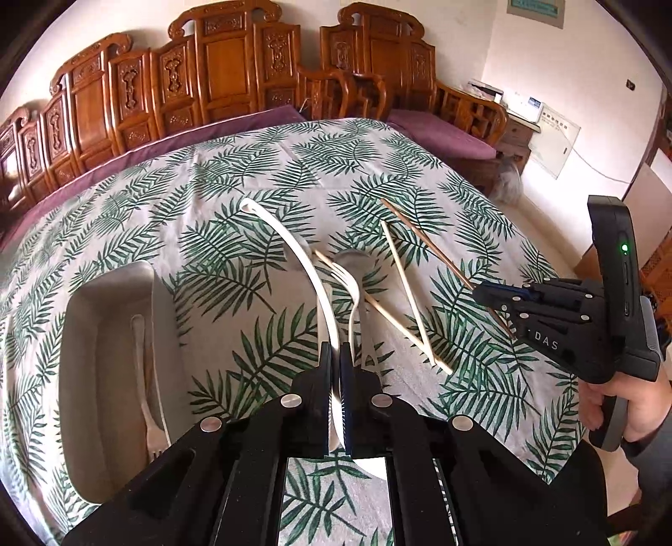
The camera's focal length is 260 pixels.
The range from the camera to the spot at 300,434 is 6.9 centimetres.
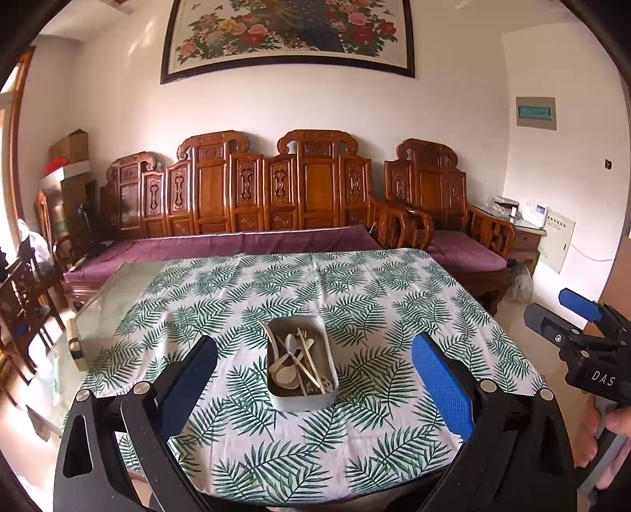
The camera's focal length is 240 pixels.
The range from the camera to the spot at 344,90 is 130.1 centimetres.
